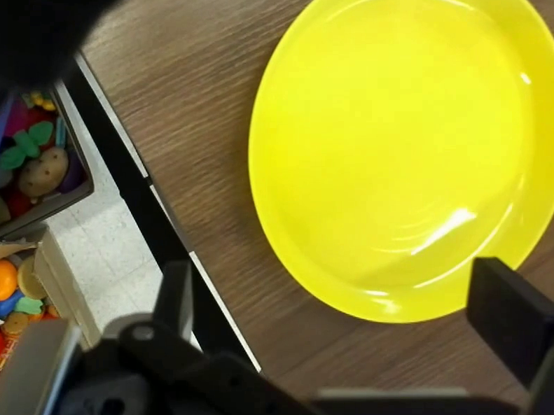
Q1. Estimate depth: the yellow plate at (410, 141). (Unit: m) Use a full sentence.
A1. The depth of the yellow plate at (410, 141) is 0.287 m.

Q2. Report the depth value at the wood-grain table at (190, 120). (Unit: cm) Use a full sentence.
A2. The z-distance from the camera to the wood-grain table at (190, 120) is 25.0 cm.

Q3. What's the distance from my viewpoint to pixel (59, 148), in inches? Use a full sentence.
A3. The camera sees pixel (59, 148) at a depth of 28.2 in.

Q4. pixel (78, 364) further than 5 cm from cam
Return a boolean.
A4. true

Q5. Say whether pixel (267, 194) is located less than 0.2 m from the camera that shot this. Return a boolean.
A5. false

